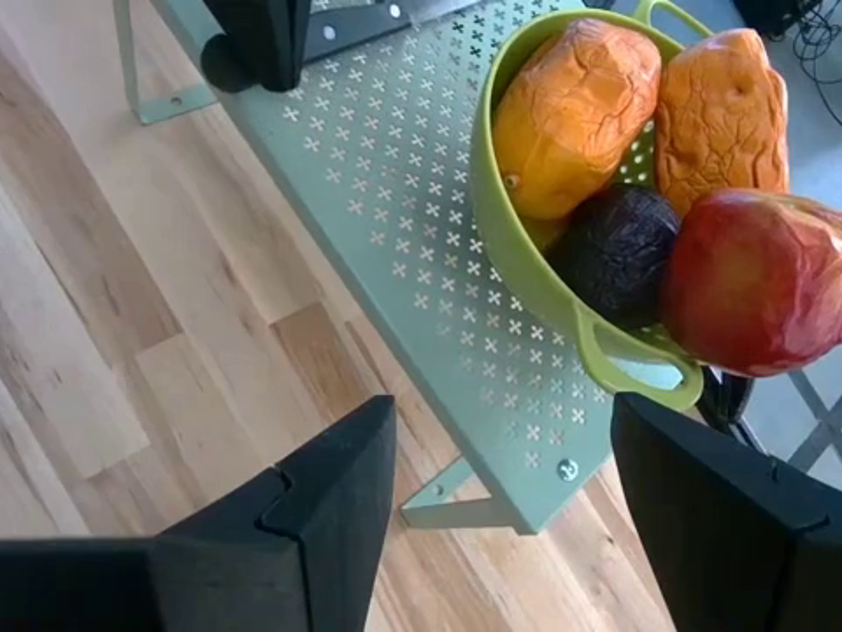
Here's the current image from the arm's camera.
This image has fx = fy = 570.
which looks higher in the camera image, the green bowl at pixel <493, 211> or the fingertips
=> In the camera image, the green bowl at pixel <493, 211> appears higher than the fingertips.
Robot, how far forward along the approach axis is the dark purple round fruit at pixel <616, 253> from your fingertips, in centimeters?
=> Looks like 10.7 centimeters.
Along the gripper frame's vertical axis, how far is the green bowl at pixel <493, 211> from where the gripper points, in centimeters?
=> It's 2.1 centimeters up in the gripper's frame.
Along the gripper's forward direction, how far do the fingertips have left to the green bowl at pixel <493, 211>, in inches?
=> That'd be 3.9 inches.
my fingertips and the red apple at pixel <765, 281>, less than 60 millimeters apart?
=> no
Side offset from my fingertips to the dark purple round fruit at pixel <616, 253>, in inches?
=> 1.8 inches right or so.
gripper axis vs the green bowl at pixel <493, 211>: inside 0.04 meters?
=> yes
